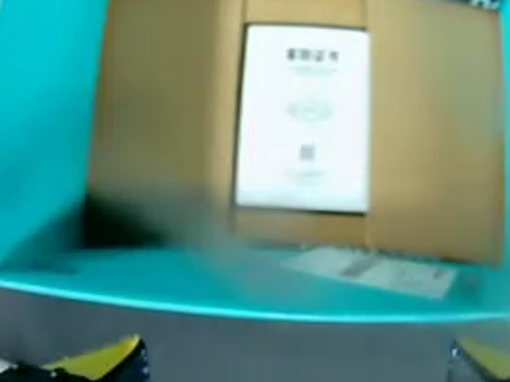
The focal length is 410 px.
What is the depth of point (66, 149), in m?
0.300
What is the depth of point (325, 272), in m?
0.269
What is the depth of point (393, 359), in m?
0.353
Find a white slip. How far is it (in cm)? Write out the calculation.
Location: (304, 116)
Edges: (237, 114), (367, 121)
Span in the image = √((367 - 237)² + (121 - 114)²) = 130 px
Physical span ≈ 11.2 cm
Distance from the camera = focal length · physical span / span in the image = 410 · 11.2 / 130 = 35.3 cm
